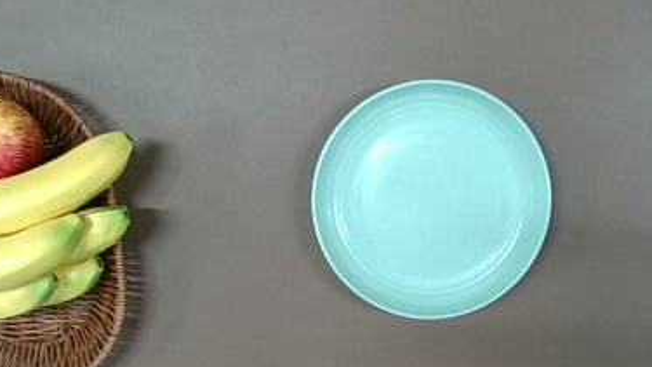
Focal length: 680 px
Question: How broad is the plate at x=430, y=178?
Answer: 199 mm

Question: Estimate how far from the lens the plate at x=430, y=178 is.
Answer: 575 mm

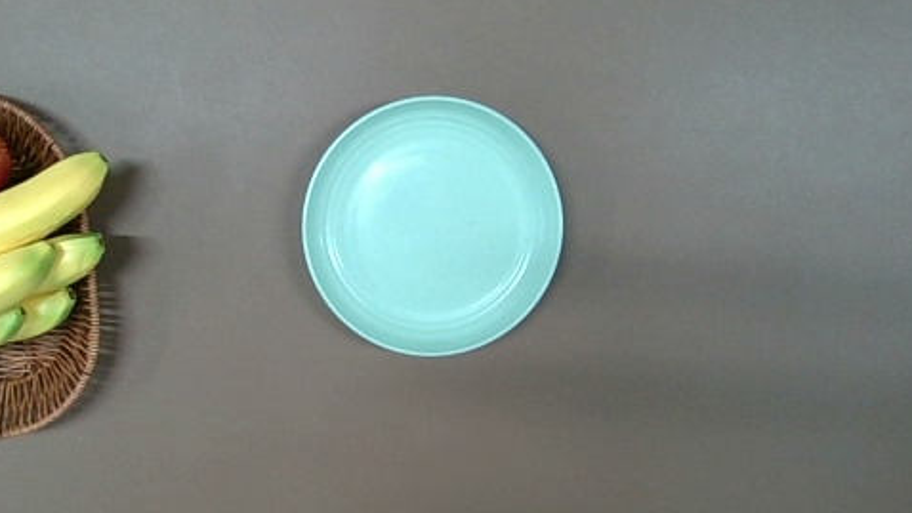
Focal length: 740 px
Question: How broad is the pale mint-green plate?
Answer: 197 mm

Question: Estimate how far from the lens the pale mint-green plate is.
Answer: 582 mm

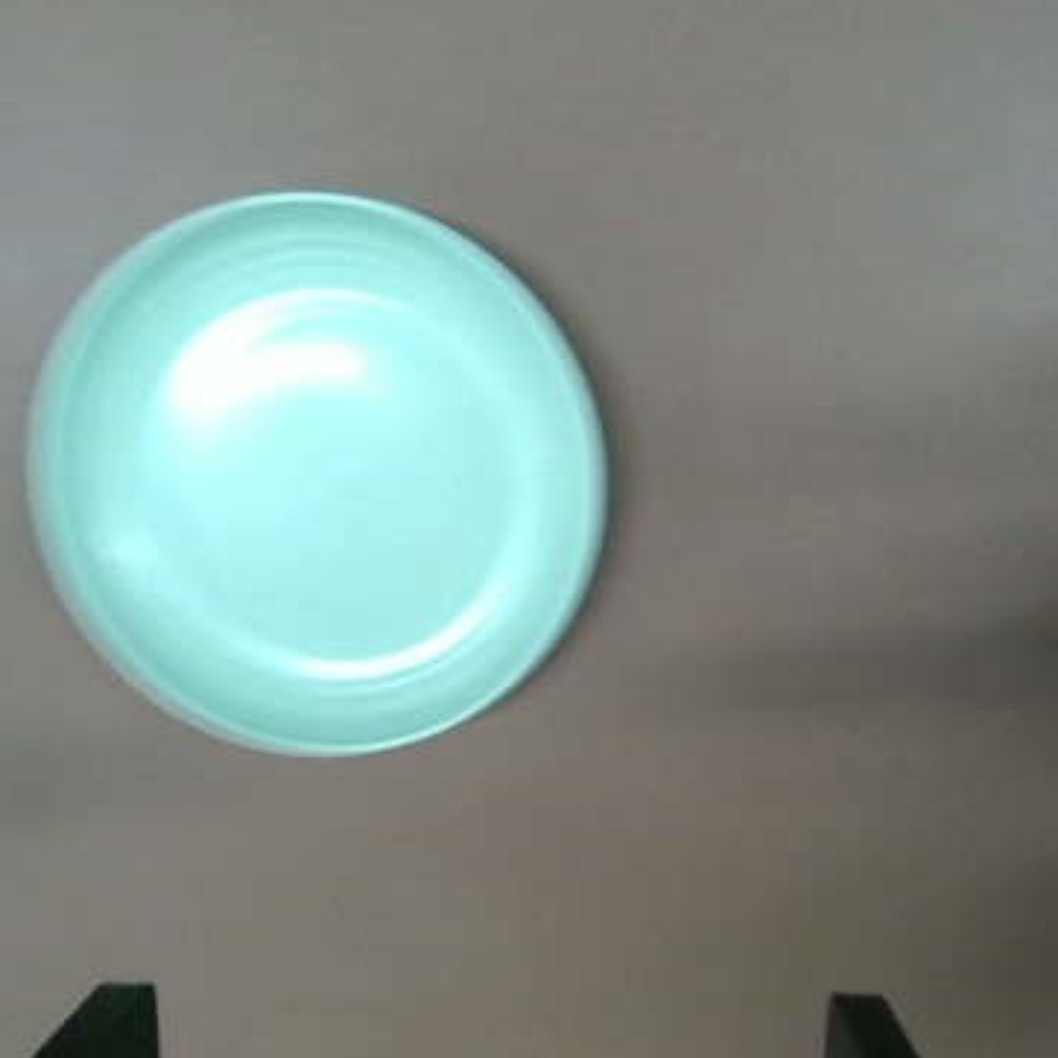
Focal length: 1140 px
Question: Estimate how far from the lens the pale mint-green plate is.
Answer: 419 mm

